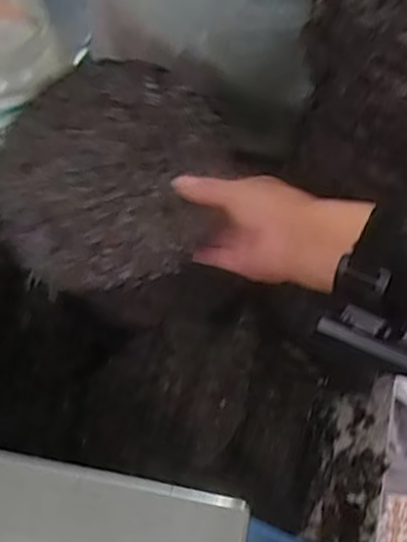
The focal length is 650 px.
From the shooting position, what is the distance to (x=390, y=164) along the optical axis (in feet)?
1.609

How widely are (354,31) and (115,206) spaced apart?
0.722 feet

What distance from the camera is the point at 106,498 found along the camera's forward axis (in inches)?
15.48

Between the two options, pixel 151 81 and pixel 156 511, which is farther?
pixel 151 81

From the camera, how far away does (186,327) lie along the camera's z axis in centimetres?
58.9

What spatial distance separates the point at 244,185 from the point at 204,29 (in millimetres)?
192

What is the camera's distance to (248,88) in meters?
0.670

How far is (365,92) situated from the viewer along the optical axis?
46.4 centimetres

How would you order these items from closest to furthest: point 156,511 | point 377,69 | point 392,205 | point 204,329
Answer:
point 156,511, point 377,69, point 392,205, point 204,329

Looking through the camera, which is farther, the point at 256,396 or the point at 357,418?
the point at 357,418

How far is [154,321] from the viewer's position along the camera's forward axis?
24.86 inches

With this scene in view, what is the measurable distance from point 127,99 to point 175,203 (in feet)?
0.339

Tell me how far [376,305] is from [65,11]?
3.187 ft

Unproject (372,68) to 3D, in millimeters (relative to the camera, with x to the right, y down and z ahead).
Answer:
(112, -133, 449)

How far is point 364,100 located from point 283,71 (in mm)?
180

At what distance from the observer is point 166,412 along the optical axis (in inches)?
21.63

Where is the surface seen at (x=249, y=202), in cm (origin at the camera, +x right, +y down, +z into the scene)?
(3.3, -4.9, 48.0)

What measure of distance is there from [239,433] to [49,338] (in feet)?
0.717

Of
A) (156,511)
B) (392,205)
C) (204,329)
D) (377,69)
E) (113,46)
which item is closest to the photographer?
(156,511)

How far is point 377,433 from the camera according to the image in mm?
629

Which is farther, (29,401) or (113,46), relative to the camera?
(113,46)

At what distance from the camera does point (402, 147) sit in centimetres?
47.1

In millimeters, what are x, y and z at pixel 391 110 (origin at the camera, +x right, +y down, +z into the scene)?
(127, -108, 454)
